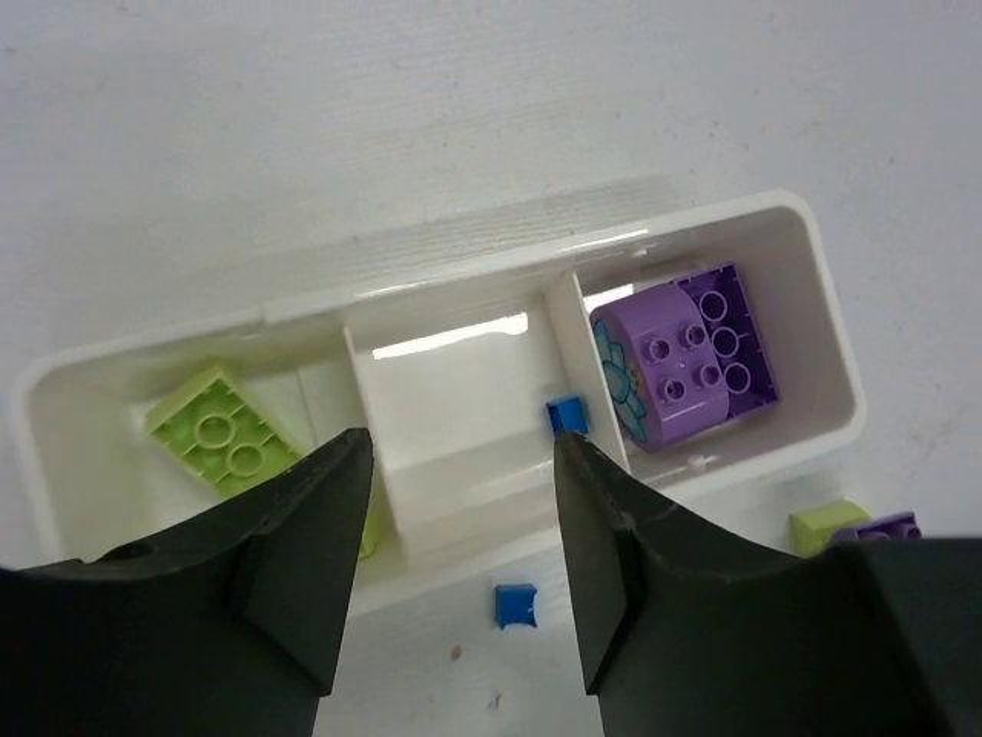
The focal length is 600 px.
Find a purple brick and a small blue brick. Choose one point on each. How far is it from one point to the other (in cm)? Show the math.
Purple brick: pixel (898, 525), depth ≈ 24.9 cm
Small blue brick: pixel (513, 599), depth ≈ 24.6 cm
Gap across the image ≈ 16.4 cm
Depth gap = 24.9 - 24.6 = 0.3 cm
Total distance = √(gap across the image² + depth gap²) = √(16.4² + 0.3²) = 16.4 cm
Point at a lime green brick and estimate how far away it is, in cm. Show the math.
Location: (813, 525)
Edges: (793, 537), (867, 513)
Size in pixels = √((867 - 793)² + (537 - 513)²) = 78 px
Actual size ≈ 3.5 cm
Depth = focal length × actual size / size in pixels = 600 × 3.5 / 78 = 26.9 cm
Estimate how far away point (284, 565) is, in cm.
8.8
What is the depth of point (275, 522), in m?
0.087
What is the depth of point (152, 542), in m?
0.079
